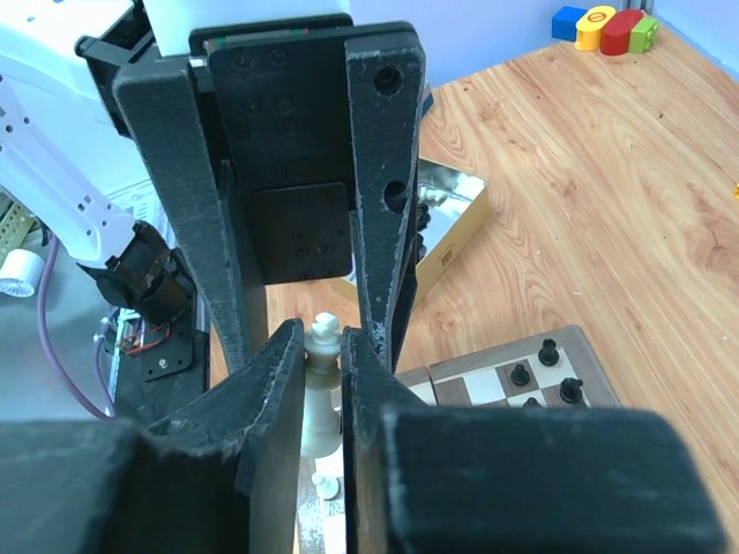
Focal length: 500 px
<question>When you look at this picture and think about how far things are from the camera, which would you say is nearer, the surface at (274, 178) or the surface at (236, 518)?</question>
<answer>surface at (236, 518)</answer>
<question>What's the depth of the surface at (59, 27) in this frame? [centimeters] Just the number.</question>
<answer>24.8</answer>
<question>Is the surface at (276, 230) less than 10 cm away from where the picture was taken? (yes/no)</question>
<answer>no</answer>
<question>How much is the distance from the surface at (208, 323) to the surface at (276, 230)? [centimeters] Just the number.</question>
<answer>48.1</answer>
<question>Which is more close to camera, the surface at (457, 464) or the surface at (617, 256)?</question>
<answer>surface at (457, 464)</answer>
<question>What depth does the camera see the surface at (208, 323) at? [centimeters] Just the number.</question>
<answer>62.6</answer>
